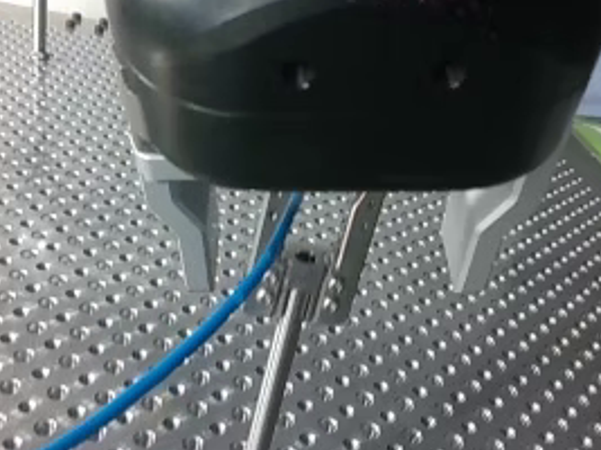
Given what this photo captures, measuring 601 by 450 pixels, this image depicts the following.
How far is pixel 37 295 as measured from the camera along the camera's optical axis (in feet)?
1.128

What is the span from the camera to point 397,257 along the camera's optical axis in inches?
18.01

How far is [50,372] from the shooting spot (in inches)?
11.83

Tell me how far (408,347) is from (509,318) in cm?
8.3

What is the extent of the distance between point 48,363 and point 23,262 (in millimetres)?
82

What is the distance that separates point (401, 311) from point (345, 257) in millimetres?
218

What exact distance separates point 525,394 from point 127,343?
20.5 centimetres

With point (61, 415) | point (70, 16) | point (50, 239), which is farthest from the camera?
point (70, 16)

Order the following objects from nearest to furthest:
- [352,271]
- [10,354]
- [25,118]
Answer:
1. [352,271]
2. [10,354]
3. [25,118]

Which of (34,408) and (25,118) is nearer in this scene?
(34,408)

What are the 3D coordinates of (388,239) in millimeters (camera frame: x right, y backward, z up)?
(61, -473, -10)

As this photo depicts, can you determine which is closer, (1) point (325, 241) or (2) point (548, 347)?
(2) point (548, 347)

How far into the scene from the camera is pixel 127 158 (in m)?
0.496

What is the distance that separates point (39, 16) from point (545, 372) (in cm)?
51.9

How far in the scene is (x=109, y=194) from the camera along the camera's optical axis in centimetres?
44.5

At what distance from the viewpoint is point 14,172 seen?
445mm

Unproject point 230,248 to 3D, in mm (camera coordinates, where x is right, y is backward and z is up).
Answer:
(-43, -420, -15)

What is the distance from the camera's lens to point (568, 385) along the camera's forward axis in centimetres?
37.2

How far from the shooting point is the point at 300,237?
1.471 feet

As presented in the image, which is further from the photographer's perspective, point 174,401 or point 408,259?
point 408,259

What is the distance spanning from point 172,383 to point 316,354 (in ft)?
0.254

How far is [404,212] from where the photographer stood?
1.683 feet

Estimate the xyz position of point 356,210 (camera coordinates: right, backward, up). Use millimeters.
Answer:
(15, -183, 4)
